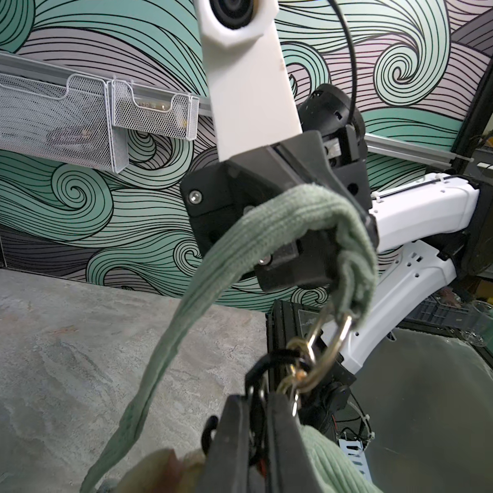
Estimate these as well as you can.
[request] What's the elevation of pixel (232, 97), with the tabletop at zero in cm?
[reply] 43 centimeters
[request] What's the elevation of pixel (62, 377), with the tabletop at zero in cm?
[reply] 0 centimeters
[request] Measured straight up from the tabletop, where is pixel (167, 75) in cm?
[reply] 45 centimeters
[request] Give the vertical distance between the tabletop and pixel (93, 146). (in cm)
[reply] 31 centimeters
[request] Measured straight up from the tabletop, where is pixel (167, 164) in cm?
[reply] 28 centimeters
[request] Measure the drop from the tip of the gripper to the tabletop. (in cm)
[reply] 34 centimeters
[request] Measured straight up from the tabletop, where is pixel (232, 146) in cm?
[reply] 41 centimeters
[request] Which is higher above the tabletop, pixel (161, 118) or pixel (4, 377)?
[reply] Pixel (161, 118)
